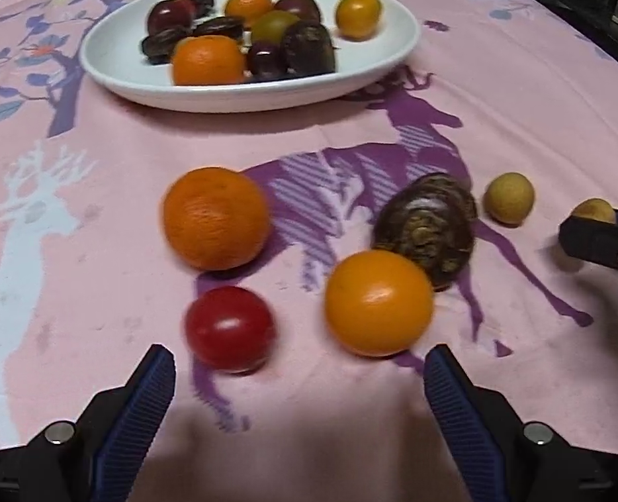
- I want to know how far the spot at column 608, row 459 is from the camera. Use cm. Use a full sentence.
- The depth of the spot at column 608, row 459 is 6.2 centimetres.
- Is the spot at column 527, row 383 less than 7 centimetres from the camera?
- no
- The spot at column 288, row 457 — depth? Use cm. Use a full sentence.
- The spot at column 288, row 457 appears at a camera distance of 12.4 centimetres.
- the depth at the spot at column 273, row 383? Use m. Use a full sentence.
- The camera sees the spot at column 273, row 383 at a depth of 0.140 metres.
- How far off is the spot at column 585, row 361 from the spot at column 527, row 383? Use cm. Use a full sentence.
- The segment joining the spot at column 527, row 383 and the spot at column 585, row 361 has a length of 3.5 centimetres.
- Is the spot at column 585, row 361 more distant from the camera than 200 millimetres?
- no
